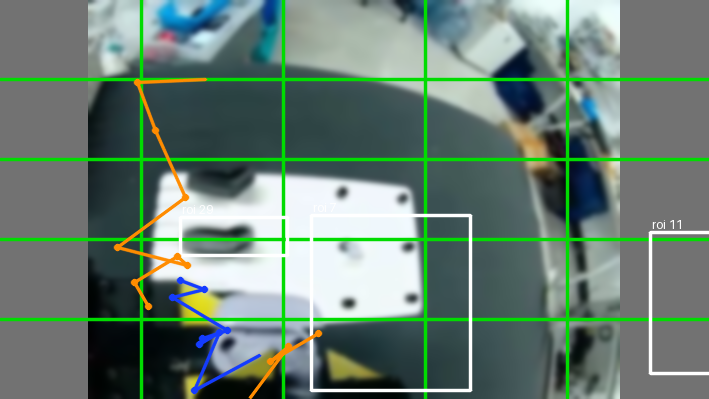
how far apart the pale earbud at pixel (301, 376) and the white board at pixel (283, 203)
0.206 m.
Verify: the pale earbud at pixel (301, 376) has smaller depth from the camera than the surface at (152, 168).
Yes.
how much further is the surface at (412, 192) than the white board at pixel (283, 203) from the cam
0.084 m.
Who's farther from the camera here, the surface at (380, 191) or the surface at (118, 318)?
The surface at (380, 191).
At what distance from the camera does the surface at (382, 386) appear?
0.075 m.
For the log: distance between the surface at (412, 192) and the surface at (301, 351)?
0.293 m.
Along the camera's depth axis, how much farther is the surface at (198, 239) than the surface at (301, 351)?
0.111 m.
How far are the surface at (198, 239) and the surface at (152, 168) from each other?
0.121 m.
